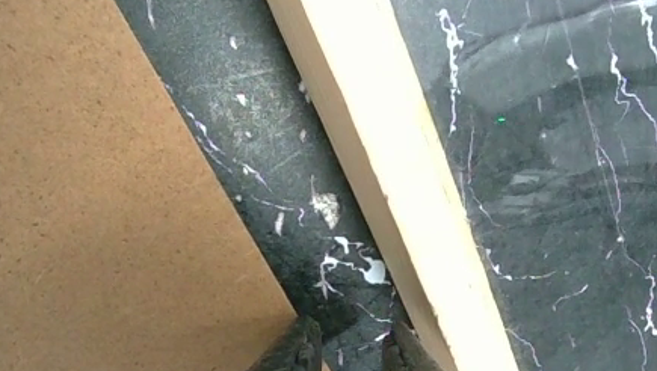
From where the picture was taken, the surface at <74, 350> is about 5.0 inches away.
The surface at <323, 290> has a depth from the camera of 5.9 inches.
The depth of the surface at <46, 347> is 4.9 inches.
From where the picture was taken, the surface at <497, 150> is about 6.2 inches away.
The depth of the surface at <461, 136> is 6.0 inches.
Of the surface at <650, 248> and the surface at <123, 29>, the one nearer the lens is the surface at <123, 29>.
